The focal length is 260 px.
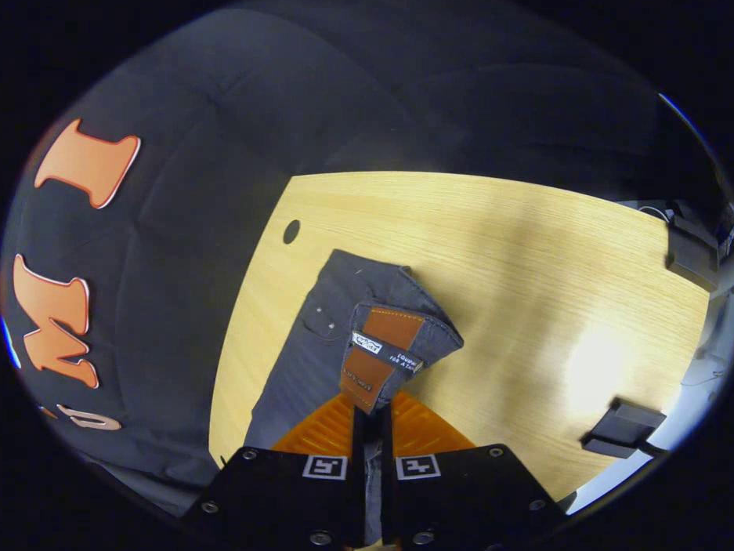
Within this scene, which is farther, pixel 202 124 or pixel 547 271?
pixel 202 124

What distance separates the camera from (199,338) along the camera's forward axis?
1.712 ft

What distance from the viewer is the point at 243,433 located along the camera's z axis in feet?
1.442

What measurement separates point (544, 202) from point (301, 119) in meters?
0.501

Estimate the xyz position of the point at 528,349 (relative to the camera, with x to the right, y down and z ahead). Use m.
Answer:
(0.144, 0.074, 0.182)

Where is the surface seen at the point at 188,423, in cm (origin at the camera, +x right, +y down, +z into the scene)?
(-62.7, 57.6, 56.0)

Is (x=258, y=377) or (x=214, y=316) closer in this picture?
(x=258, y=377)

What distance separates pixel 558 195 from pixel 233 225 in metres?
0.579

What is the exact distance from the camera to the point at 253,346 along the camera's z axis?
461mm

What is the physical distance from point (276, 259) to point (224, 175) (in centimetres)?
24.0

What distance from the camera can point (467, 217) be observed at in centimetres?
26.3

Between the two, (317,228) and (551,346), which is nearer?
(551,346)

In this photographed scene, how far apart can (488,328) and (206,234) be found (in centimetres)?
53.9

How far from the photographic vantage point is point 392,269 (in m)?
0.297

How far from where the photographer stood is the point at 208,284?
1.639ft

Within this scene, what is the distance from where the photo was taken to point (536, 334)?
0.595 feet

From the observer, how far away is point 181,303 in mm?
459

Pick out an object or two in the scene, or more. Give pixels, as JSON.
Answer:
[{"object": "waist", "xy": [385, 348]}]
